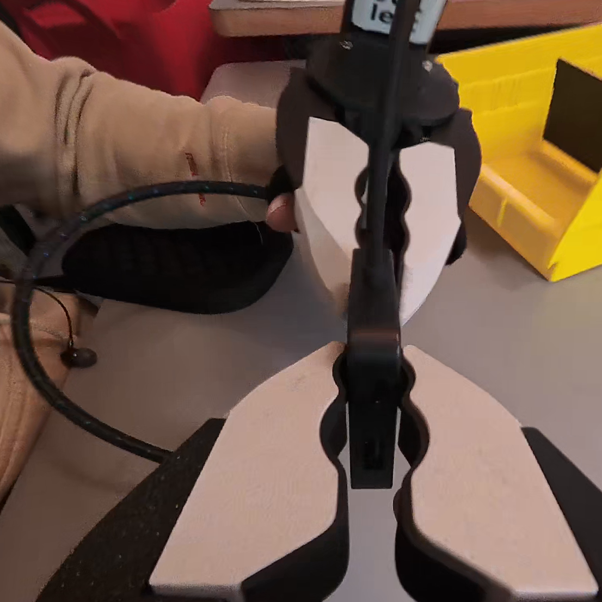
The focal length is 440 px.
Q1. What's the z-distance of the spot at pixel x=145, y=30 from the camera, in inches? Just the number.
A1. 29.4

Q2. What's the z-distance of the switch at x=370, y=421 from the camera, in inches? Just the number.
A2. 4.4

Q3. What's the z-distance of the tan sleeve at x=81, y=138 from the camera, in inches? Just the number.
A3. 16.1

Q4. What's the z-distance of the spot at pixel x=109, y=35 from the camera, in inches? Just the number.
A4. 30.9

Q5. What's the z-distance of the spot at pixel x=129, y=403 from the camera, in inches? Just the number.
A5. 12.1

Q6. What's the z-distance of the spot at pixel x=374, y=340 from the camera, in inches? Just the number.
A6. 4.1

